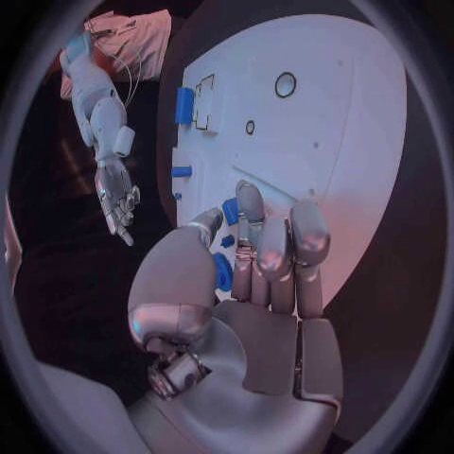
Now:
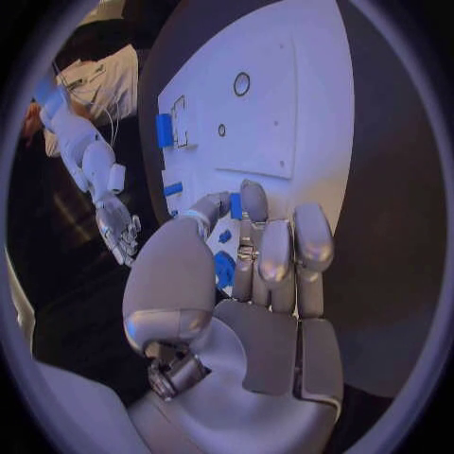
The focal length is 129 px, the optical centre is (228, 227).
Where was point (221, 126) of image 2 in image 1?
[251, 122]
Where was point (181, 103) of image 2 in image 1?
[209, 82]
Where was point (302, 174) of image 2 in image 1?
[328, 210]
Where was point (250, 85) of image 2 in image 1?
[295, 89]
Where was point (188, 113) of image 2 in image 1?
[215, 95]
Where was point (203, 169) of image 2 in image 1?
[219, 162]
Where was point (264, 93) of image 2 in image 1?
[308, 105]
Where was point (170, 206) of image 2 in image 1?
[175, 187]
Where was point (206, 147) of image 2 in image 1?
[228, 139]
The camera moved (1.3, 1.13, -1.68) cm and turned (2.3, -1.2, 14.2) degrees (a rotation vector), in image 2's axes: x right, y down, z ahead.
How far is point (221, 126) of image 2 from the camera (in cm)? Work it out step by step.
Same point in image 1: (251, 122)
Lens distortion: too large to triangulate
Estimated depth: about 14.5 cm
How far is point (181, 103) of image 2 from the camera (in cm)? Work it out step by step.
Same point in image 1: (209, 82)
Lens distortion: too large to triangulate
Estimated depth: about 16.4 cm
